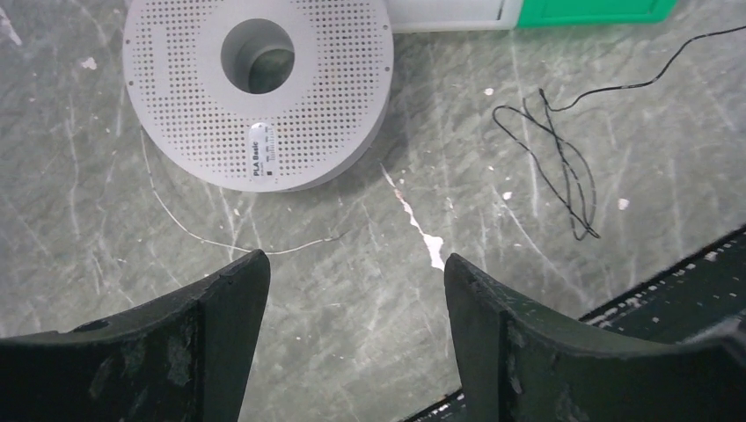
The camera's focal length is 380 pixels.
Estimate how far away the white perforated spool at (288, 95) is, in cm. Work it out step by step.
Physical size ≈ 19.1 cm
Edge pixels: (129, 95), (387, 95)
Apparent size = 387 - 129 = 258 px
Distance from the camera = focal length * physical size / apparent size = 380 * 19.1 / 258 = 28.1 cm
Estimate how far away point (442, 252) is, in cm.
35.0
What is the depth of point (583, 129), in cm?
34.1
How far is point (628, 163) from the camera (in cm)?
34.2
